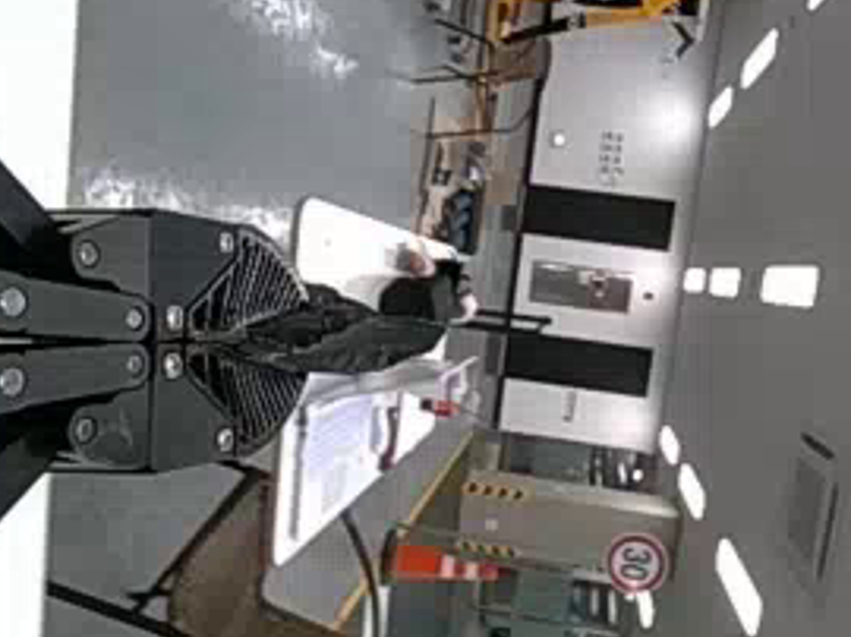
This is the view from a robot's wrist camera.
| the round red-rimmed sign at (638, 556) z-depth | 511 centimeters |
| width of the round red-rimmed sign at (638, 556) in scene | 45 centimeters |
